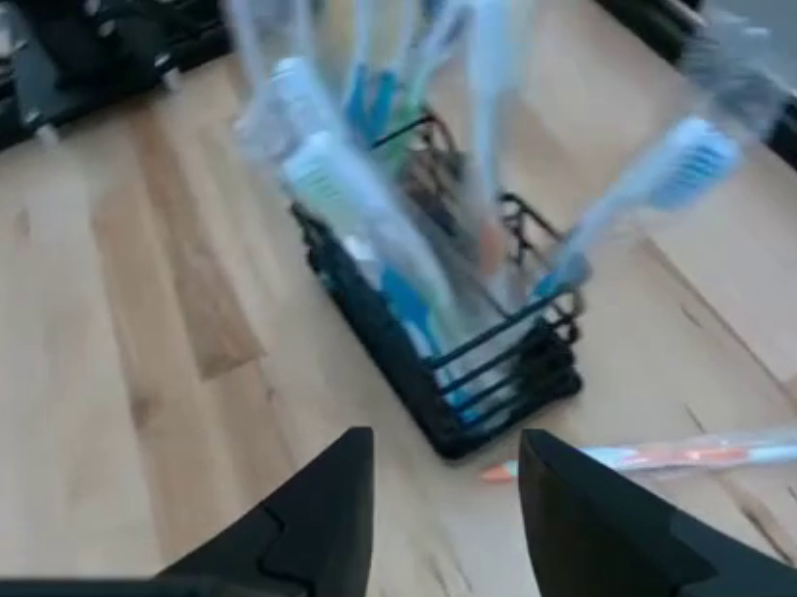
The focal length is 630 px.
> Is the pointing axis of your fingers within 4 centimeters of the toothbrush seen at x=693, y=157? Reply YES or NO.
NO
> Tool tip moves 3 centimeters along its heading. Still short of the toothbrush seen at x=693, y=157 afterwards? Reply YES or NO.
YES
